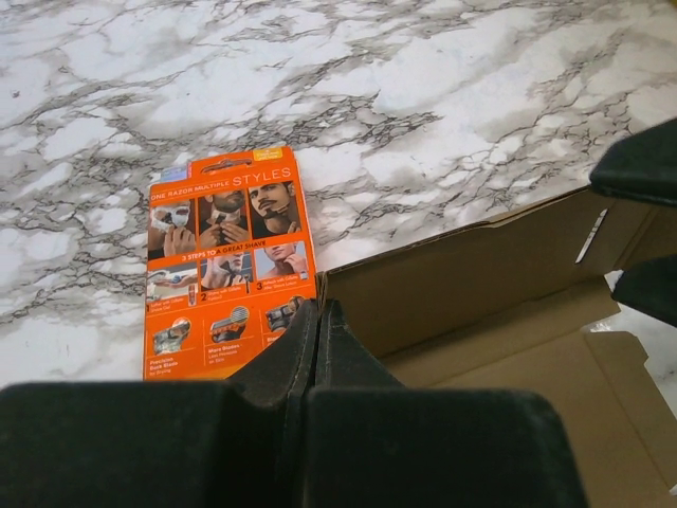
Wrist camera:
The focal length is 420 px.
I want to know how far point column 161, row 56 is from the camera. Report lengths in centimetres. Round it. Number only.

38

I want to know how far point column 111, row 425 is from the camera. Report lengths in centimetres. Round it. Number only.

3

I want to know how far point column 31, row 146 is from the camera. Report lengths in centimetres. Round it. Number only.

33

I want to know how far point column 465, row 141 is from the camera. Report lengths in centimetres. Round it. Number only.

31

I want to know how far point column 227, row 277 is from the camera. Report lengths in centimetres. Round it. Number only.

24

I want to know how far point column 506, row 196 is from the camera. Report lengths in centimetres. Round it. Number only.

28

